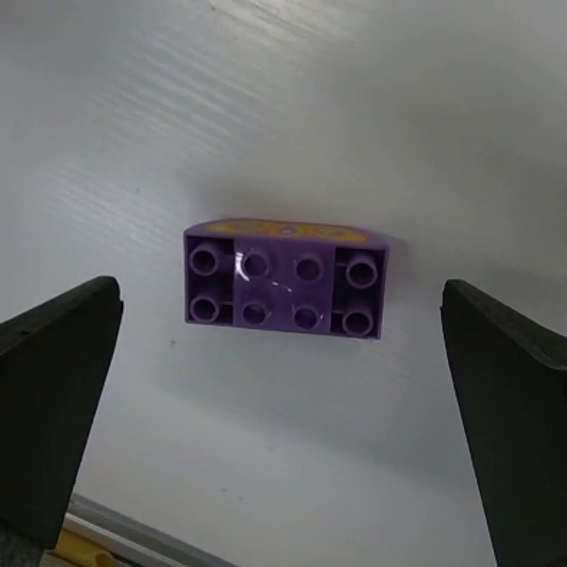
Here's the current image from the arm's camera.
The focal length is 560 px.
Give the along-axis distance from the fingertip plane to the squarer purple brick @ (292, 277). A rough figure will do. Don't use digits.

Thirteen millimetres.

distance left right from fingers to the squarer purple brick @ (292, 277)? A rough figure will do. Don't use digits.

Right: three millimetres.

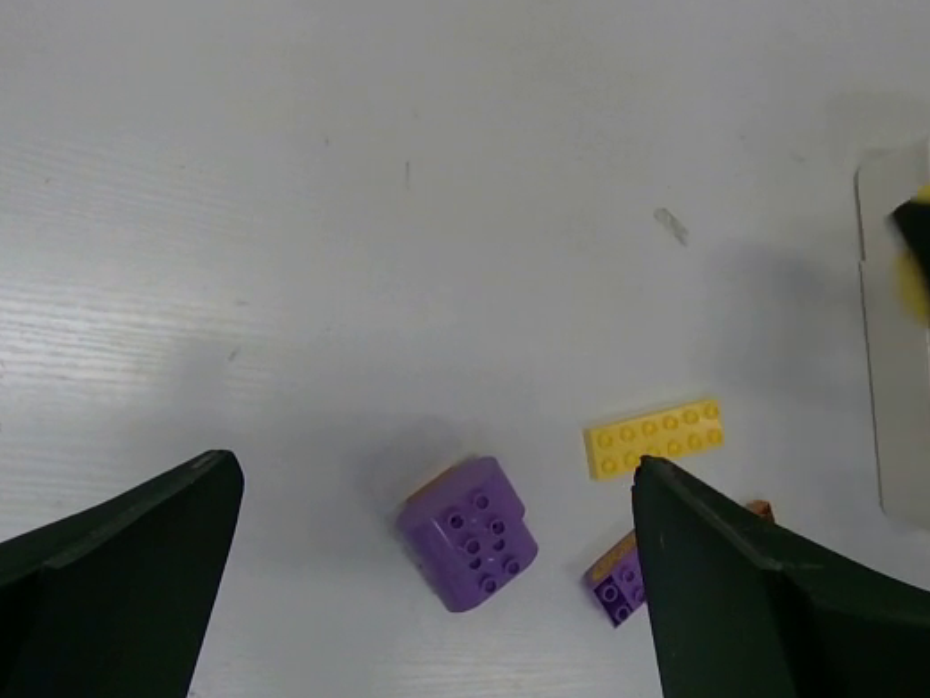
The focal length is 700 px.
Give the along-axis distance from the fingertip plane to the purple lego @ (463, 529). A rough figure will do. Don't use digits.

Eighty-four millimetres.

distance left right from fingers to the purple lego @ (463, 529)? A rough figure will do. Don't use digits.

Right: ten millimetres.

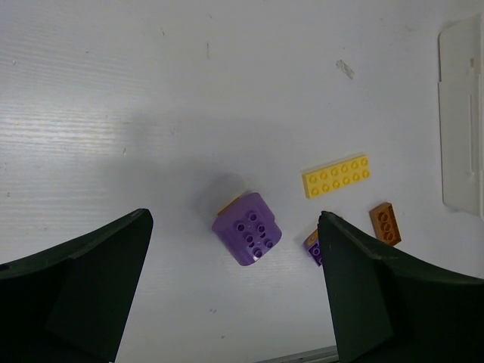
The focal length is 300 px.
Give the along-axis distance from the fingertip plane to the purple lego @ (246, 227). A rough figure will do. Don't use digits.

Seventy-four millimetres.

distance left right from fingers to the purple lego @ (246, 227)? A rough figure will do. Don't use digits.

Right: ten millimetres.

